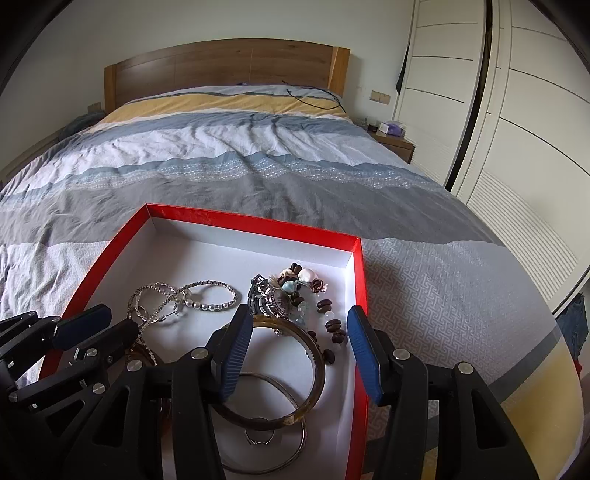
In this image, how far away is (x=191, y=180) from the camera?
11.96 inches

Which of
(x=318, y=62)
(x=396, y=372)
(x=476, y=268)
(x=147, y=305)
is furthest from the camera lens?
(x=318, y=62)

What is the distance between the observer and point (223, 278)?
179 mm

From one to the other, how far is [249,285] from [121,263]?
119 millimetres

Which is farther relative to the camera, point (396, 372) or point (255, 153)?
point (255, 153)

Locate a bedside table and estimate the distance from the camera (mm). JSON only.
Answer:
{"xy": [391, 142], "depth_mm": 1300}

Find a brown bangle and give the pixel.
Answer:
[317,369]

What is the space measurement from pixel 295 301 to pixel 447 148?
1.37m

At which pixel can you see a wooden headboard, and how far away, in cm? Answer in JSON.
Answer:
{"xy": [221, 70], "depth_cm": 108.6}

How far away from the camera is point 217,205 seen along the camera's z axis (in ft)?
0.83

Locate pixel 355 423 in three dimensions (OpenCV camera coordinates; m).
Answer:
(0.029, 0.091, 0.093)

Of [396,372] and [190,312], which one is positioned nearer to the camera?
[396,372]

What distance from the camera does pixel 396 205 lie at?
31.4 centimetres

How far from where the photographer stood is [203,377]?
0.07m

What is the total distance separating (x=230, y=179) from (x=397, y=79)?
1.81m

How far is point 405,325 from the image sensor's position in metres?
0.16

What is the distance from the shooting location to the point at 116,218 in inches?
8.66

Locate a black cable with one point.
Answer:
(315,107)

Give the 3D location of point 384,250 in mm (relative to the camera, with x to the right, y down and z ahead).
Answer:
(86, -2, 222)

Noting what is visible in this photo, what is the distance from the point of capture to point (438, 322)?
0.536ft

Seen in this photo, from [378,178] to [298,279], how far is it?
0.30 metres
